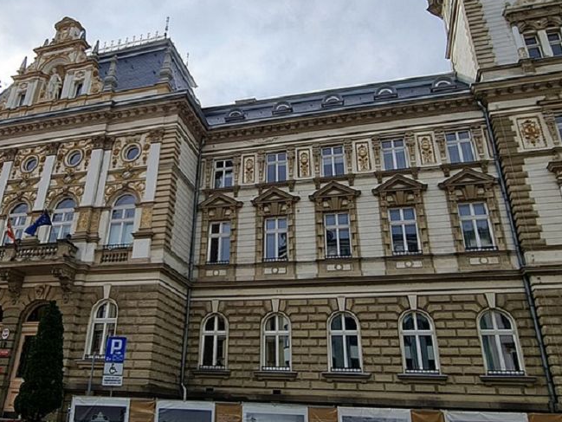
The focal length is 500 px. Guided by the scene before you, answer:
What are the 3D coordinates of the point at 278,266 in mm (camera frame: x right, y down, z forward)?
(-262, 2607, 24084)

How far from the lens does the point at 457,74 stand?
3181 cm

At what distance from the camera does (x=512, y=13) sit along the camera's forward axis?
87.2 ft

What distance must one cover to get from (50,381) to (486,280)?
17486mm

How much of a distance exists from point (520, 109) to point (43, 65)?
26801 mm

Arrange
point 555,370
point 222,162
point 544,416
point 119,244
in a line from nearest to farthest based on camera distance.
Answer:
point 544,416 → point 555,370 → point 119,244 → point 222,162

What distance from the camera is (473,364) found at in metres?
20.9

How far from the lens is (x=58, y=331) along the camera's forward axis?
703 inches

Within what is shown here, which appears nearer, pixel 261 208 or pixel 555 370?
pixel 555 370

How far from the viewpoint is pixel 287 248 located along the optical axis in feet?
80.3

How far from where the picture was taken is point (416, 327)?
2209 centimetres

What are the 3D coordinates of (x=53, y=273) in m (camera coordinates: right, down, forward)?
(-10.70, 2.91, 22.38)

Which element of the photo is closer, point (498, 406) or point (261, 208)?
point (498, 406)

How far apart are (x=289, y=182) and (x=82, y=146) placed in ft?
37.4

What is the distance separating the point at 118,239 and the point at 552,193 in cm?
1933

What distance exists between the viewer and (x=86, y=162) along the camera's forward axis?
25.5 meters

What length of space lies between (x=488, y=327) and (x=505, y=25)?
50.5ft

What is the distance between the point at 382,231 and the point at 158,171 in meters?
11.1

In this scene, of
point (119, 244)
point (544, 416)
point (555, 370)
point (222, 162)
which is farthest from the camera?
point (222, 162)

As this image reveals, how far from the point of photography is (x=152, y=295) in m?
21.6

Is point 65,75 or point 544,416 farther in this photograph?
point 65,75

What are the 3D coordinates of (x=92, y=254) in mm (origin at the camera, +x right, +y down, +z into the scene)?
(-9109, 2063, 23098)

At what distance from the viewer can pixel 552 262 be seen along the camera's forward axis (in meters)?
21.2
